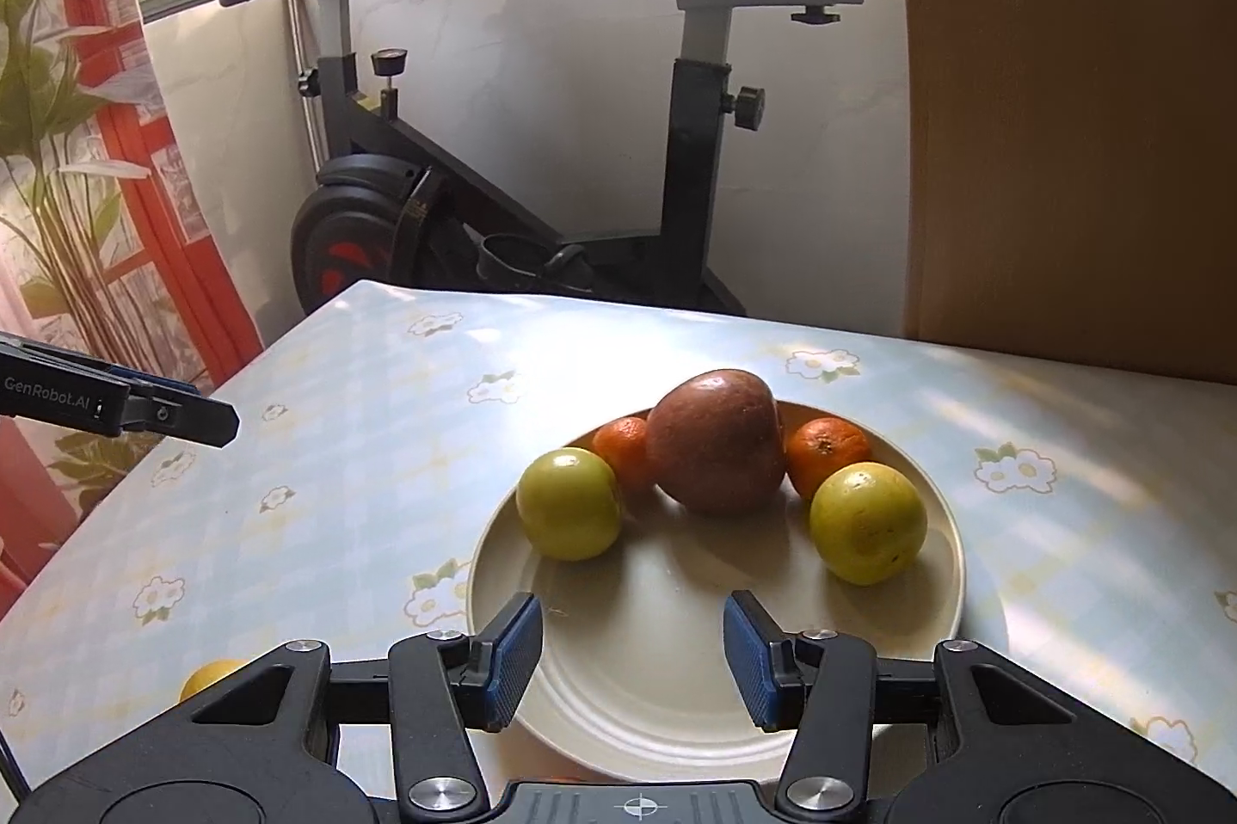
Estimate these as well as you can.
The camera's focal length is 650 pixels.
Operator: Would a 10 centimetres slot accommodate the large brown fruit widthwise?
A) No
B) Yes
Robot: B) Yes
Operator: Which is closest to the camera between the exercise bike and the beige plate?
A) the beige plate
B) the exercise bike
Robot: A) the beige plate
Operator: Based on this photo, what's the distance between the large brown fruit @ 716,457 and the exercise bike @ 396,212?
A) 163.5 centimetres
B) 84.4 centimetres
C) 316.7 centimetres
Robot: B) 84.4 centimetres
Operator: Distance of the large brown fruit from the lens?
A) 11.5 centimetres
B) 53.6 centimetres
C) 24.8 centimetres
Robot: C) 24.8 centimetres
